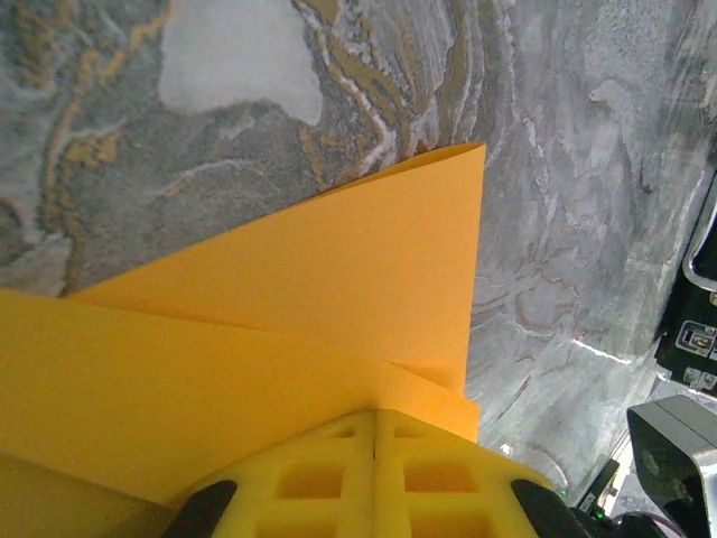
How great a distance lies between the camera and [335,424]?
8.2 cm

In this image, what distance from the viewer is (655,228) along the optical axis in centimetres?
25.0

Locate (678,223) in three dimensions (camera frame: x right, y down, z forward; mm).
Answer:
(216, -32, 299)

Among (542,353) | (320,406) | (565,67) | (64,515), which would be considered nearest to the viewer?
(64,515)

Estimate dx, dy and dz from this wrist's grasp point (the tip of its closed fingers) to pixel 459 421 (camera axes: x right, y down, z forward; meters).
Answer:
(0.023, 0.004, 0.019)

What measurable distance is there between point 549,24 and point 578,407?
0.728 ft

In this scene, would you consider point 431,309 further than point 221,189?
Yes

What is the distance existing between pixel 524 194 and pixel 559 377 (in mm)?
119

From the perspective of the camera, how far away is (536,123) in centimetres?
10.5

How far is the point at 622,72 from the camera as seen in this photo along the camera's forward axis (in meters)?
0.136

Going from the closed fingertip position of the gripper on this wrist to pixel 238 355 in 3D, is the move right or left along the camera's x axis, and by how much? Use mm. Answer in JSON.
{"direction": "left", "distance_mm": 19}

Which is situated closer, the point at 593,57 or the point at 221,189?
the point at 221,189

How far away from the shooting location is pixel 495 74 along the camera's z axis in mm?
87

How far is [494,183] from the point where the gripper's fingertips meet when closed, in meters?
0.062

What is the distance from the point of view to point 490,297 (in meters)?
0.118

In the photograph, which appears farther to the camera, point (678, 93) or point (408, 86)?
point (678, 93)

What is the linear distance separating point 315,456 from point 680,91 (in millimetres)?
221

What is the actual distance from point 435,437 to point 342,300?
0.029m

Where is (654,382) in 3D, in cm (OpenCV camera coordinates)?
(35.5, 13.8, 53.1)

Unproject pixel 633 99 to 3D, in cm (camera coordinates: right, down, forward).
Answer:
(9.4, -5.9, 15.1)

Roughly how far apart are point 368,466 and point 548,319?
0.115 meters

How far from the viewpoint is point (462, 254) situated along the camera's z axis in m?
0.094

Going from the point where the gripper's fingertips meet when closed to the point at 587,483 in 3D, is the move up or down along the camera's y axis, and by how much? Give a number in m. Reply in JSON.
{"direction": "down", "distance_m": 0.159}

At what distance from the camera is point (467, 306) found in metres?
0.102

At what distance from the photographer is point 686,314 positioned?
0.378 metres

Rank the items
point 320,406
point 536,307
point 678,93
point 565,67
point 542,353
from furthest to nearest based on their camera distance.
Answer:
point 678,93 > point 542,353 > point 536,307 > point 565,67 > point 320,406

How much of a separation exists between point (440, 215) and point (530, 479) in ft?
0.153
